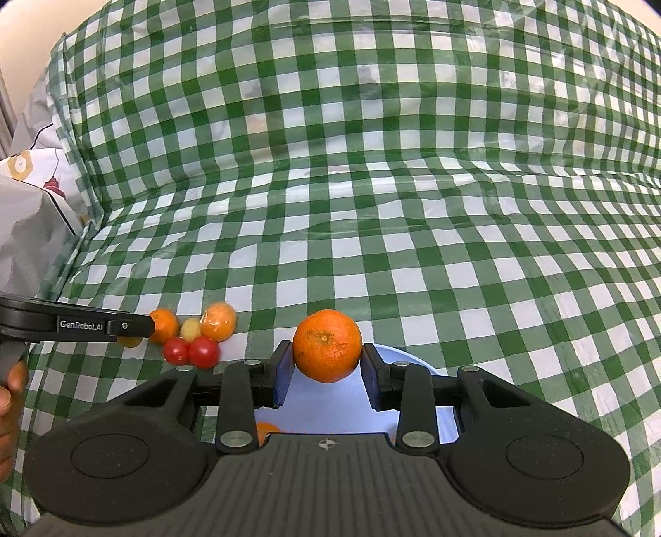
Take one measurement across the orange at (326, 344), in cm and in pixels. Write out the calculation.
Physical span ≈ 3.4 cm
Endpoints: (318, 381), (335, 310)
Span in pixels = √((335 - 318)² + (381 - 310)²) = 73 px
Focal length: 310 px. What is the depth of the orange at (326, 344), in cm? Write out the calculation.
Depth = focal length · physical span / span in pixels = 310 · 3.4 / 73 = 14.4 cm
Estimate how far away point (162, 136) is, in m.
0.436
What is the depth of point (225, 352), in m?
0.287
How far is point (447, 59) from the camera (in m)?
0.372
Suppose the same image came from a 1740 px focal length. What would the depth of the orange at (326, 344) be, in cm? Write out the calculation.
Depth = focal length · physical span / span in pixels = 1740 · 3.4 / 73 = 81.0 cm
